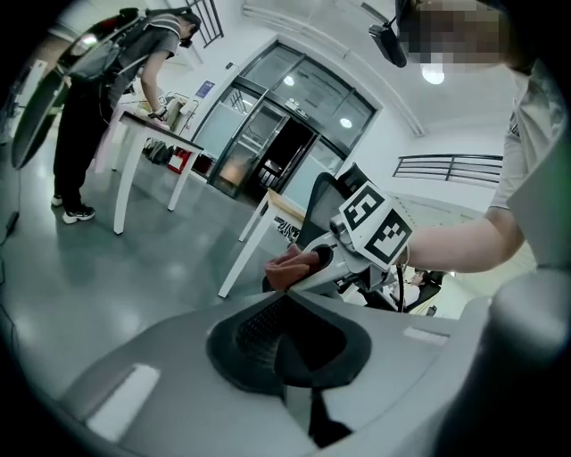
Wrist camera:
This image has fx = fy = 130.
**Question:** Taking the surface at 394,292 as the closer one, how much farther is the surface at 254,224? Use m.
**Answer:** With the surface at 394,292 set to zero depth, the surface at 254,224 sits at 1.278 m.

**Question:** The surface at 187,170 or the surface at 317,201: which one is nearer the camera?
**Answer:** Between the surface at 187,170 and the surface at 317,201, the one more in the foreground is the surface at 317,201.

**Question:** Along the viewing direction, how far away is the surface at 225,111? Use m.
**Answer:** Along the camera's viewing axis, the surface at 225,111 is 2.320 m out.

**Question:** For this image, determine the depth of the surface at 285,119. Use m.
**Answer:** The surface at 285,119 is at a depth of 2.562 m.

